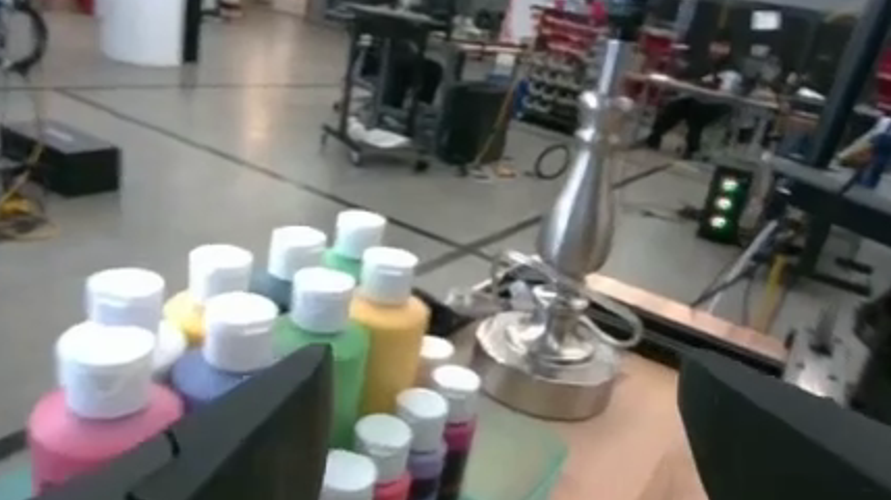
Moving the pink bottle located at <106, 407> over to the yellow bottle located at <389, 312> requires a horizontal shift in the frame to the right.
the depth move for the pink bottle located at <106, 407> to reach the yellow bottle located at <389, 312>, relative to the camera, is farther
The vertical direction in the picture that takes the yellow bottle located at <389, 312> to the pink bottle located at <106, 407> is down.
